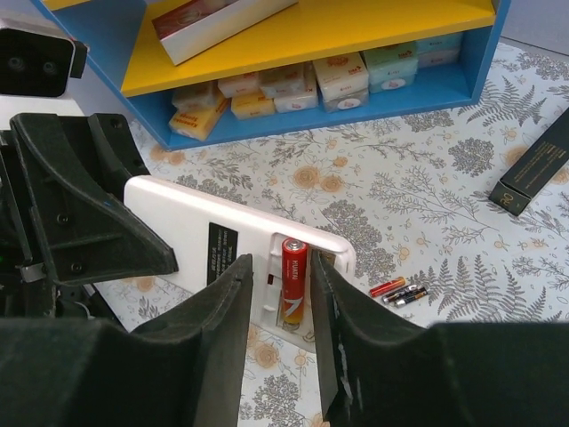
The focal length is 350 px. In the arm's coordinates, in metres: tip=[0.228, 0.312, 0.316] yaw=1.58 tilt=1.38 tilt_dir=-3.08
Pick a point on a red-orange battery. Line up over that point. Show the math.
Red-orange battery: at (295, 249)
Going straight down, the gripper lands at: (281, 262)
Offset right in the picture ≈ 0.009 m
Offset up in the picture ≈ 0.002 m
Picture right, in the arm's axes = (cos(yaw), sin(yaw)) = (cos(1.58), sin(1.58)) = (-0.009, 1.000)
Picture up, in the arm's axes = (-sin(yaw), cos(yaw)) = (-1.000, -0.009)
Move = offset right × picture right + offset up × picture up = 0.009 × (-0.009, 1.000) + 0.002 × (-1.000, -0.009) = (-0.002, 0.009) m
Goal = tip + move = (0.228, 0.312) + (-0.002, 0.009) = (0.226, 0.321) m
Length of the move = √((-0.002)² + 0.009²) = 0.009 m
Lined up to begin with (within 0.02 m)? 0.009 < 0.02, so yes
